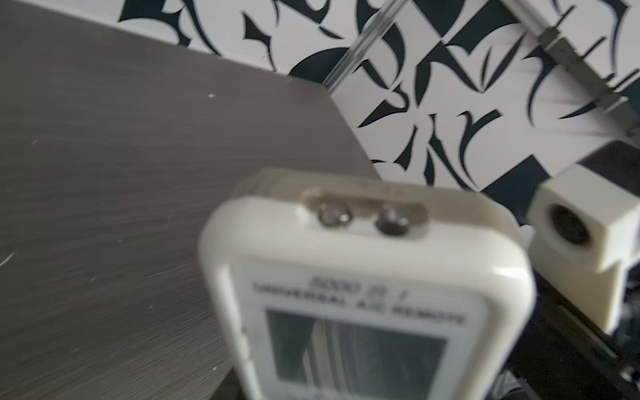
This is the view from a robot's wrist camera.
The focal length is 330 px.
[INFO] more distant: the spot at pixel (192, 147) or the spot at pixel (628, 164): spot at pixel (192, 147)
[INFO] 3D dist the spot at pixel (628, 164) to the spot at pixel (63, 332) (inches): 15.0
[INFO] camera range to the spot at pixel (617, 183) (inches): 4.6
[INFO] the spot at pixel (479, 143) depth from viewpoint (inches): 28.0
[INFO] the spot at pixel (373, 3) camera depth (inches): 30.7
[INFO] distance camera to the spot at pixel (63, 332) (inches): 11.2
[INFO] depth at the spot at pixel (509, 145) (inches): 26.5
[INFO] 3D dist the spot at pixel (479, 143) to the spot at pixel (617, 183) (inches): 25.8
